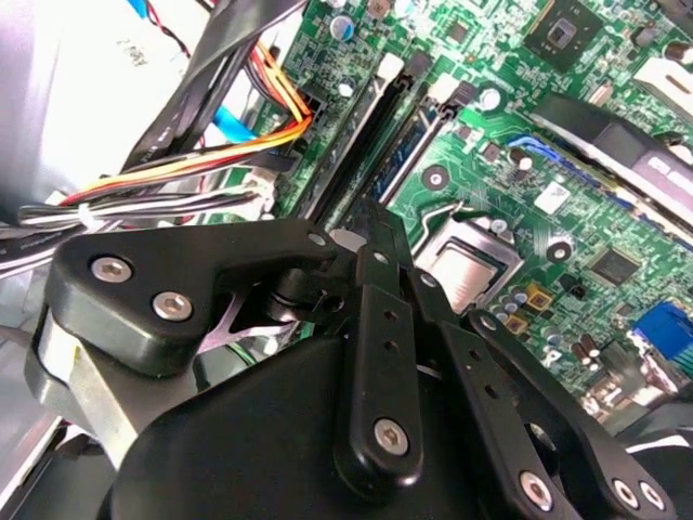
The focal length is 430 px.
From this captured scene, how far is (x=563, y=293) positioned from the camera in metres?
0.223

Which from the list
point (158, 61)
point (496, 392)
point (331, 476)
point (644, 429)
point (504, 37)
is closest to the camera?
point (331, 476)

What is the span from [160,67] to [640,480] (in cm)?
16.5

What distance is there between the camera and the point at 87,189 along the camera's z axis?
14.3cm

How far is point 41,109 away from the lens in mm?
196

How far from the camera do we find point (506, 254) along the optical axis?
204mm

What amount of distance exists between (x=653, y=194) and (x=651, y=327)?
0.459 ft

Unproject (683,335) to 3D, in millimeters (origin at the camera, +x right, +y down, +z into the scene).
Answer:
(166, 39, 207)

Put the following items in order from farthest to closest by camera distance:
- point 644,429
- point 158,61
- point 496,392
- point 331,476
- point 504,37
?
point 644,429, point 504,37, point 158,61, point 496,392, point 331,476

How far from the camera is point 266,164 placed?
0.152 meters

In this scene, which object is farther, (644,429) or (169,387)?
(644,429)

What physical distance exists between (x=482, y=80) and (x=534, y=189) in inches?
2.19

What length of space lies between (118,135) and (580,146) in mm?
192

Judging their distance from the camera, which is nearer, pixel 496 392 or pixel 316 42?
pixel 496 392

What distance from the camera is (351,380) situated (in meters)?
0.075

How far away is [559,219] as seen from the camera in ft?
0.660

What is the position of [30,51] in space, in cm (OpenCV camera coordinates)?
(-13.5, -8.8, 18.3)

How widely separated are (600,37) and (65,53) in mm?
219

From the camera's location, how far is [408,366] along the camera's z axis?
0.083 meters

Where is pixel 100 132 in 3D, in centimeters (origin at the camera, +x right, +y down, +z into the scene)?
(-11.6, -5.8, 20.0)

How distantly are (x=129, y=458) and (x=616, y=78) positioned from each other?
0.662ft

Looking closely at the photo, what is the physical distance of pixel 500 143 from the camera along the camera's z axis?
0.183 m

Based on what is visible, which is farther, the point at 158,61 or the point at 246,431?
the point at 158,61
